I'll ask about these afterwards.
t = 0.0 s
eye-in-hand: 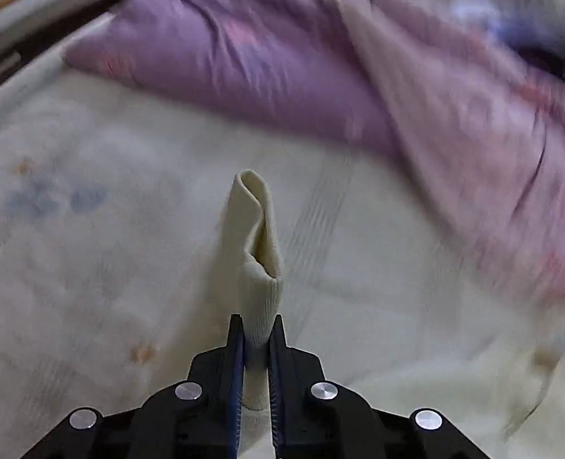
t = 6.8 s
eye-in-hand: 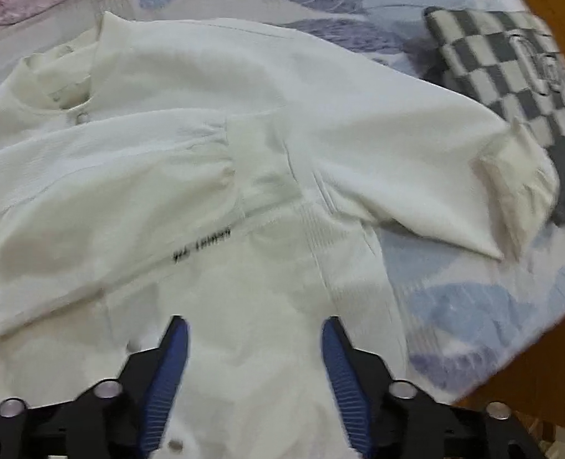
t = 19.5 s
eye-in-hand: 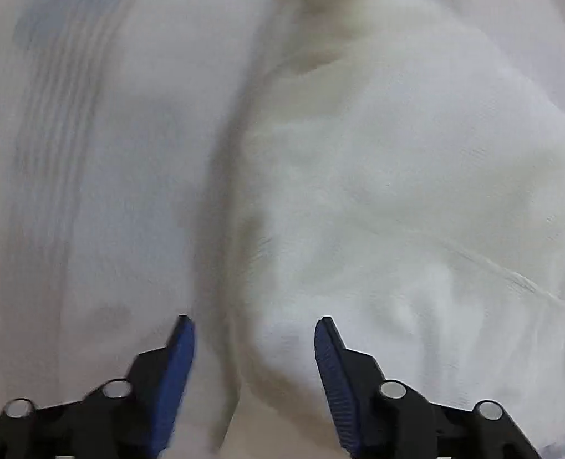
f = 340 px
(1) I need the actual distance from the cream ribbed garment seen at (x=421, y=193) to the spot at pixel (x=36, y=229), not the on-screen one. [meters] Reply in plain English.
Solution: The cream ribbed garment seen at (x=421, y=193) and the spot at pixel (x=36, y=229) sit about 0.249 metres from each other.
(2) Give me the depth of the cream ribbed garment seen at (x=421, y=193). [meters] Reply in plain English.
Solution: Measured from the camera, the cream ribbed garment seen at (x=421, y=193) is 0.196 metres away.
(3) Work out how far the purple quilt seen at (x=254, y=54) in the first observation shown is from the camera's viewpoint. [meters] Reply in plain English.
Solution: Measured from the camera, the purple quilt seen at (x=254, y=54) in the first observation shown is 0.625 metres away.
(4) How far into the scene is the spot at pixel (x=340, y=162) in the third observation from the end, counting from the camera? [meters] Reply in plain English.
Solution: From the lens, the spot at pixel (x=340, y=162) in the third observation from the end is about 0.591 metres away.
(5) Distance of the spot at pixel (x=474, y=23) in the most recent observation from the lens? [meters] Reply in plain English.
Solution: In camera coordinates, the spot at pixel (x=474, y=23) in the most recent observation has a depth of 0.194 metres.
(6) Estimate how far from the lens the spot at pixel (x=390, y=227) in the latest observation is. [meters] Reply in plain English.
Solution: In camera coordinates, the spot at pixel (x=390, y=227) in the latest observation has a depth of 0.200 metres.
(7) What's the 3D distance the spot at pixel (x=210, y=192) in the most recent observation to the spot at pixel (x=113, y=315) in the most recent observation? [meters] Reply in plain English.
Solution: The straight-line distance between the spot at pixel (x=210, y=192) in the most recent observation and the spot at pixel (x=113, y=315) in the most recent observation is 0.103 metres.
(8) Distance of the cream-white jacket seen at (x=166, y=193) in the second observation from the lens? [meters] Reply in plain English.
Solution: The estimated depth of the cream-white jacket seen at (x=166, y=193) in the second observation from the camera is 0.311 metres.
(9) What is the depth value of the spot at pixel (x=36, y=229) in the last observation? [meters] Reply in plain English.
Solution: The spot at pixel (x=36, y=229) in the last observation sits 0.182 metres from the camera.
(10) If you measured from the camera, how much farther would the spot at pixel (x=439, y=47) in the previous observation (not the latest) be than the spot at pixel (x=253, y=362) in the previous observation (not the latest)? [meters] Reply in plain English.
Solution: Measured from the camera, the spot at pixel (x=439, y=47) in the previous observation (not the latest) sits behind the spot at pixel (x=253, y=362) in the previous observation (not the latest) by 0.065 metres.
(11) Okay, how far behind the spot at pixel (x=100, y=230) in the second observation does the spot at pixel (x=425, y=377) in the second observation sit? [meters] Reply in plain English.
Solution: The camera's distance to the spot at pixel (x=425, y=377) in the second observation is greater than its distance to the spot at pixel (x=100, y=230) in the second observation by 0.074 metres.
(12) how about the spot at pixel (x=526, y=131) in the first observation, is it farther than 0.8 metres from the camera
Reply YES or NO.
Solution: NO
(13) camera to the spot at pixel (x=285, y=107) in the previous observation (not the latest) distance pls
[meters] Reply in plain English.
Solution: Seen from the camera, the spot at pixel (x=285, y=107) in the previous observation (not the latest) lies at a depth of 0.341 metres.
